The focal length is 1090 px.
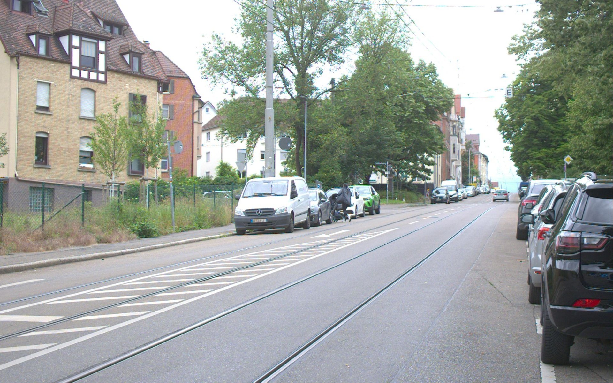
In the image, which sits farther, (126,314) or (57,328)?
(126,314)

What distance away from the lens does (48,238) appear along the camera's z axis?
25.8 metres

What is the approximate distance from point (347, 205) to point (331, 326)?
3361cm

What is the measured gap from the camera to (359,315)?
12.5 metres

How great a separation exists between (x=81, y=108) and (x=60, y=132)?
2.15 metres

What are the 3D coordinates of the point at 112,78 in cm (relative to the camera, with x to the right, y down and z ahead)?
(-1190, -673, 6778)

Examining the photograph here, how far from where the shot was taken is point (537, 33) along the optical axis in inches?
1277

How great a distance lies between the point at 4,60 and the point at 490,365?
2284 inches

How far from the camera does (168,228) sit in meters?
32.4

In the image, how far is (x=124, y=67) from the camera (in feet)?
224

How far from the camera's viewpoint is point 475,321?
12.2 meters

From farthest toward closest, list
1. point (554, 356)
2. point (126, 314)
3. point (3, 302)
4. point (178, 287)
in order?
point (178, 287) > point (3, 302) > point (126, 314) > point (554, 356)

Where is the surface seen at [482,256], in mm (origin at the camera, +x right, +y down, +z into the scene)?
(3725, 1431, 22896)

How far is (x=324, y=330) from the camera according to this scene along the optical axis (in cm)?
1108

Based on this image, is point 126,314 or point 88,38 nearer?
point 126,314

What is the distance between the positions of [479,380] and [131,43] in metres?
64.7

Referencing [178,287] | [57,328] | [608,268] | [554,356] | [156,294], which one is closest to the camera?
[608,268]

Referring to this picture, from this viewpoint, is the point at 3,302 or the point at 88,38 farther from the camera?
the point at 88,38

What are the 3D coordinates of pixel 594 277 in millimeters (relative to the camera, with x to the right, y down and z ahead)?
(2243, 690, 8450)

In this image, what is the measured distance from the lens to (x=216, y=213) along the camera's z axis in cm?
3911

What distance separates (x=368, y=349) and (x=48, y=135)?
184 ft

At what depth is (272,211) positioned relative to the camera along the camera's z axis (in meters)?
35.3

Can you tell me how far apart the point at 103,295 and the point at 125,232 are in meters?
14.9
